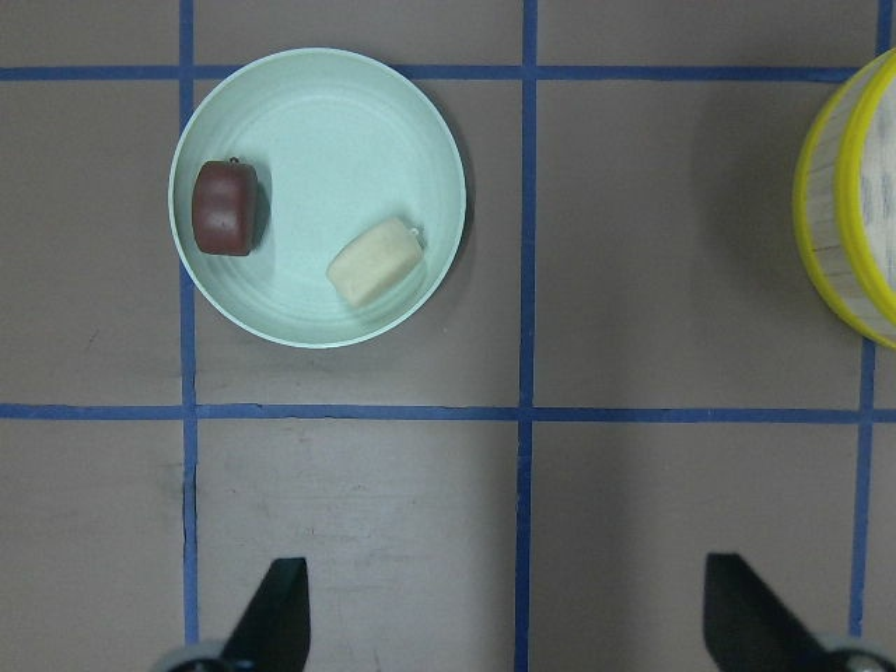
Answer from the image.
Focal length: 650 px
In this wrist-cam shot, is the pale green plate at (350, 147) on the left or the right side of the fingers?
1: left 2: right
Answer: 1
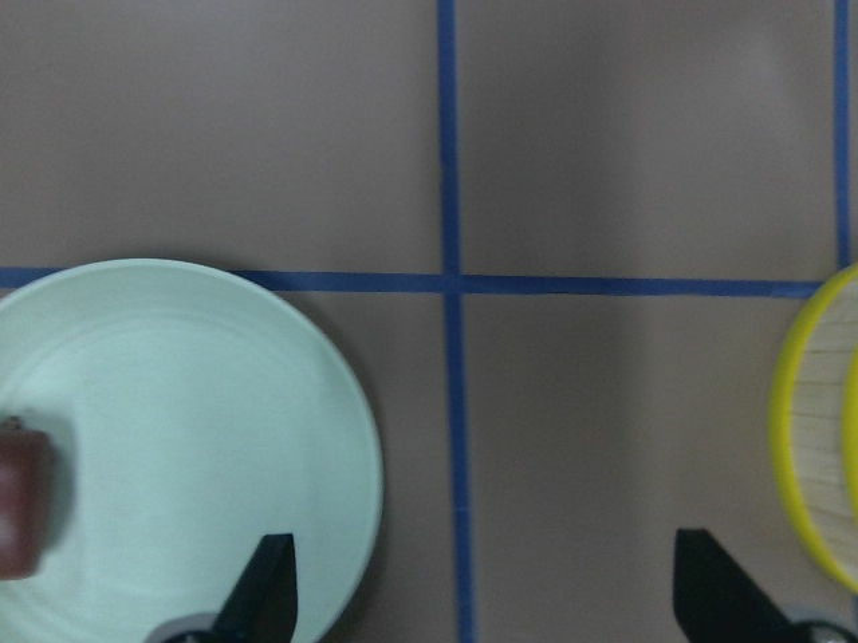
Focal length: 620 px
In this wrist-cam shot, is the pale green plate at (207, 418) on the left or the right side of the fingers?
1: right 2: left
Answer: 2
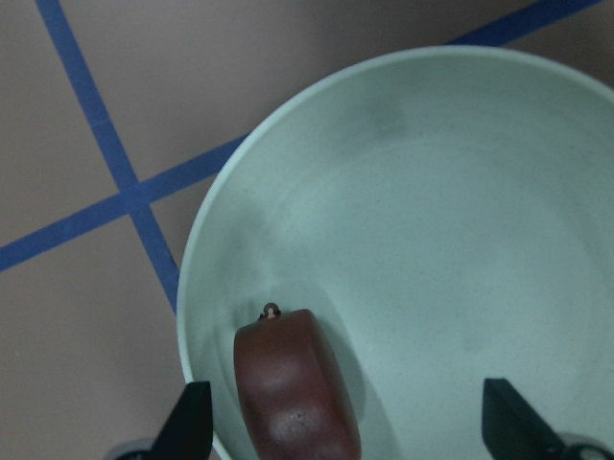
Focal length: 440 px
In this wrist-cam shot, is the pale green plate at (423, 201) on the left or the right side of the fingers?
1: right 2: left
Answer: 1
